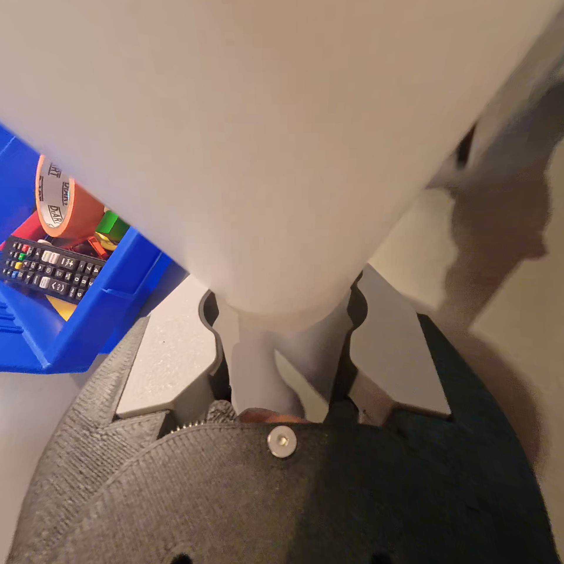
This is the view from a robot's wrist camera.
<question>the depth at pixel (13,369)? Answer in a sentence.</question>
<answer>From where the picture was taken, pixel (13,369) is about 144 millimeters away.</answer>
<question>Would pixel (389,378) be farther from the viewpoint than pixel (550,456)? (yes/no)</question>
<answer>no</answer>
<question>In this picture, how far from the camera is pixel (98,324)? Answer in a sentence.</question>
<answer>The distance from the camera to pixel (98,324) is 172 millimeters.</answer>
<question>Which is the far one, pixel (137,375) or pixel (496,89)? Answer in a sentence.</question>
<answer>Comparing pixel (496,89) and pixel (137,375), the more distant object is pixel (137,375).</answer>
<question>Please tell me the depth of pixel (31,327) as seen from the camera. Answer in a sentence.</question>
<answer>In camera coordinates, pixel (31,327) has a depth of 188 millimeters.</answer>
